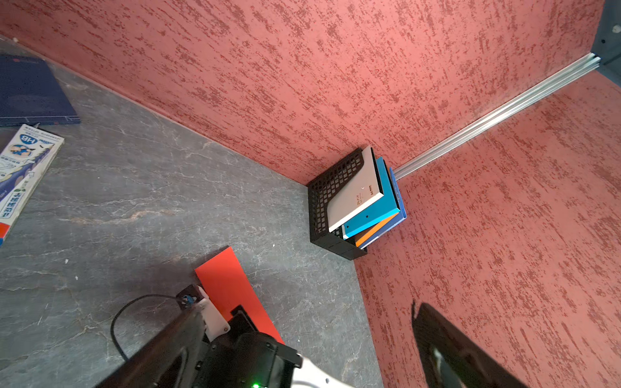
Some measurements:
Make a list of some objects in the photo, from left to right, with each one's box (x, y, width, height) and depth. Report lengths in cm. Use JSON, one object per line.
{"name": "black plastic file holder", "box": [307, 148, 60, 112], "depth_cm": 88.4}
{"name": "white book", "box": [327, 146, 56, 86], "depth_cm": 70.3}
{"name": "light blue folder", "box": [342, 157, 58, 82], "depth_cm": 72.1}
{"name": "orange book", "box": [354, 214, 43, 33], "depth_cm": 84.6}

